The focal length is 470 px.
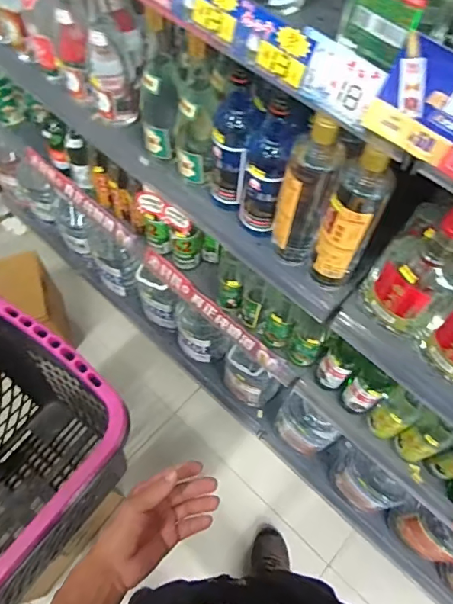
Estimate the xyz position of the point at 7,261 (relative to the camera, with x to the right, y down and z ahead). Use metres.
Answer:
(-0.638, -0.119, 1.357)

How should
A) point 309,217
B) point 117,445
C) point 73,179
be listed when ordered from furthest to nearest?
point 73,179 → point 117,445 → point 309,217

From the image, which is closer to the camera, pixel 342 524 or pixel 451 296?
pixel 451 296

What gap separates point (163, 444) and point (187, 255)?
27.13 inches

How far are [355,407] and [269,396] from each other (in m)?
0.420

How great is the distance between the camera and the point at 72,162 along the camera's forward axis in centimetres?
110.6

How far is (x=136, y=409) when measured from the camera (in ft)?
4.712

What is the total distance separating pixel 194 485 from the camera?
0.556m

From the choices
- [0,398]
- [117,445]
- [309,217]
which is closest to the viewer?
[309,217]

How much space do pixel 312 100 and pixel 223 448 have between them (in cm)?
120.3

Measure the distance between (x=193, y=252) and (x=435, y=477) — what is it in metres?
0.662

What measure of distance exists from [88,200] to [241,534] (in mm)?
1005

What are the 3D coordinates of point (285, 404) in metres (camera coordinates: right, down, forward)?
(0.147, 0.255, 1.160)

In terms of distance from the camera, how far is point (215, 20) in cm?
46.2

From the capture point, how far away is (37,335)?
768 millimetres

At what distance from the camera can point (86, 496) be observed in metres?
0.909

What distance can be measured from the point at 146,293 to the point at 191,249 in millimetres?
338

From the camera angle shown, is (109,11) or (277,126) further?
(109,11)

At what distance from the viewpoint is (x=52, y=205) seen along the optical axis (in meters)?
1.346

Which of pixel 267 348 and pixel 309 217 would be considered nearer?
pixel 309 217

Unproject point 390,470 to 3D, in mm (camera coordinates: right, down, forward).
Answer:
(330, 341, 941)

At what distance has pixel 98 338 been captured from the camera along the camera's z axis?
156.8 cm

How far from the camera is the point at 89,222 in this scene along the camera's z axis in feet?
4.223
